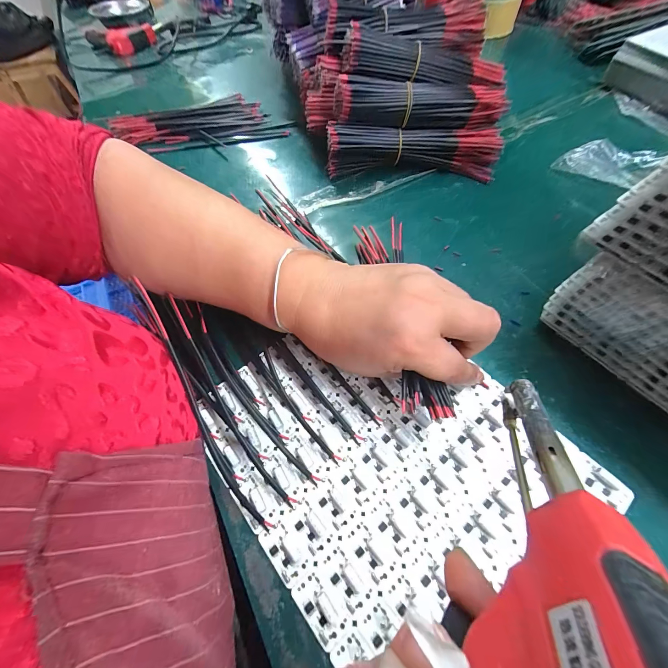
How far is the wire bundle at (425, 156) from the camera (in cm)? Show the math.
Edge pixels: (327, 150), (500, 155)
Physical size: about 19.9 cm
Size in pixels = sqrt((500 - 327)^2 + (155 - 150)^2) = 173 px
Focal length: about 300 px
Distance = focal length * physical size / size in pixels = 300 * 19.9 / 173 = 34.5 cm
